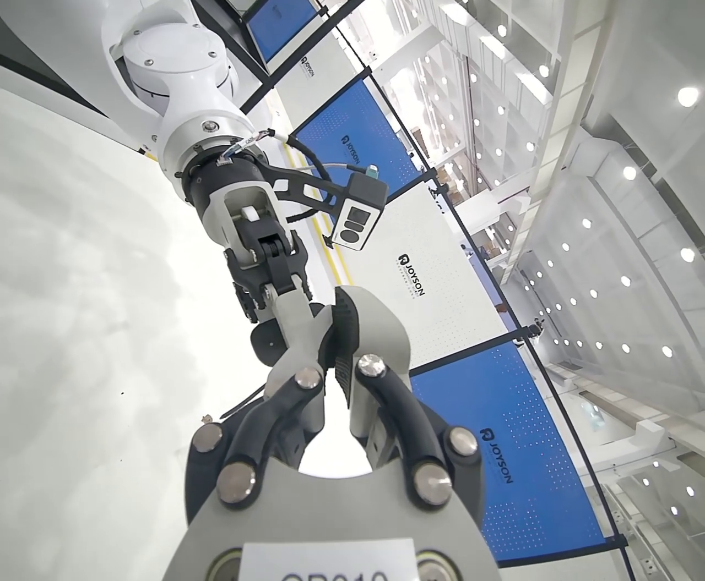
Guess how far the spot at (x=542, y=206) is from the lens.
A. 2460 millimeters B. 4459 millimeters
B.
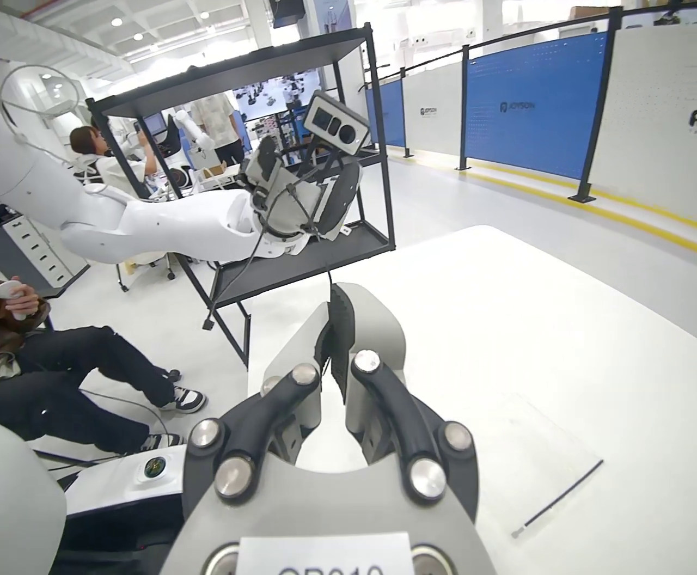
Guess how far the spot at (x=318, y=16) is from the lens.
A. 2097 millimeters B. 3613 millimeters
A.
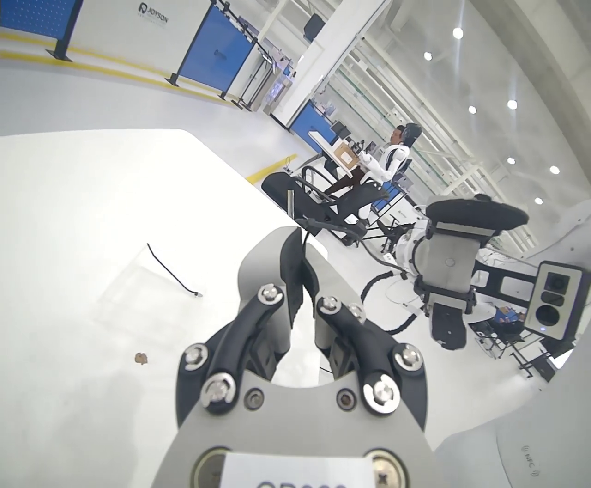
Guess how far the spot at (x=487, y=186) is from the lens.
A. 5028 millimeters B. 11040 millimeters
A.
